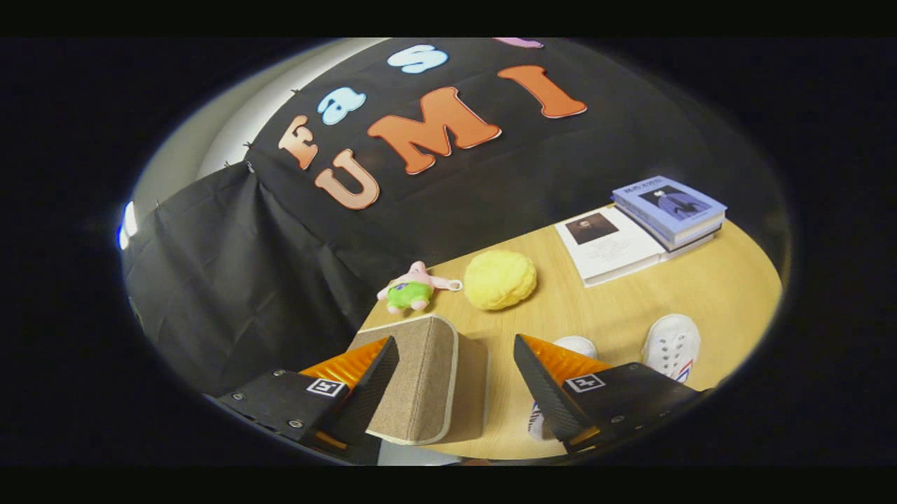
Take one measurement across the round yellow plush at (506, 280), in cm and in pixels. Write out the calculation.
Physical span ≈ 14.7 cm
Edges: (464, 280), (536, 280)
Apparent span = 536 − 464 = 72 px
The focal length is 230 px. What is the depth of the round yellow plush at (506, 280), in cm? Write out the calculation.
Depth = focal length × physical span / apparent span = 230 × 14.7 / 72 = 47.0 cm
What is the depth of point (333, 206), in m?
0.91
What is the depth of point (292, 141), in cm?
70.4
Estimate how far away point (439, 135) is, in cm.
64.6
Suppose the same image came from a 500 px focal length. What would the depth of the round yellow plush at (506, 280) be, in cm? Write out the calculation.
Depth = focal length × physical span / apparent span = 500 × 14.7 / 72 = 102.1 cm
